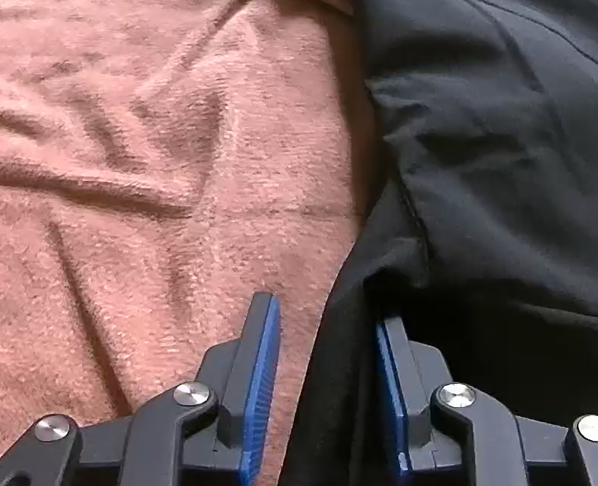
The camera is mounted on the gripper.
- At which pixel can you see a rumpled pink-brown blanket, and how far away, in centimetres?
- (x=29, y=84), 14.5 cm
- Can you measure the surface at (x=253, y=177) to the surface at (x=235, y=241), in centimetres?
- 2.2 cm
